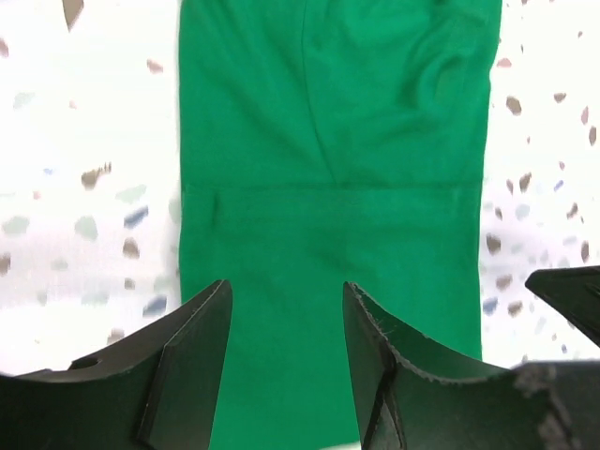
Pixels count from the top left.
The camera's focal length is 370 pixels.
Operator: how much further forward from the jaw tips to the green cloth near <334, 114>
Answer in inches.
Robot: 6.1 inches
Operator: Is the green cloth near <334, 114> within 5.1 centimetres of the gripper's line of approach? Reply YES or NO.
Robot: YES
